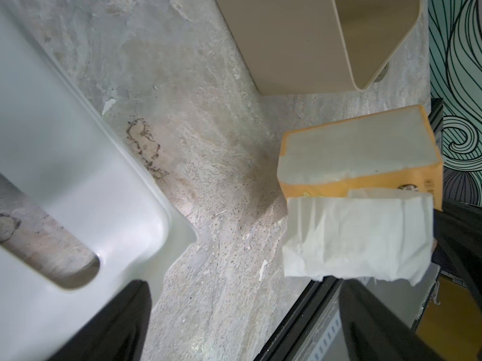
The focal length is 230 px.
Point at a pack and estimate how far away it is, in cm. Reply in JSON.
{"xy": [357, 150], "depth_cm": 15.4}
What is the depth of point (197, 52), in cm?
17.1
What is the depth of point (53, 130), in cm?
12.7
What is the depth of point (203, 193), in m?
0.191
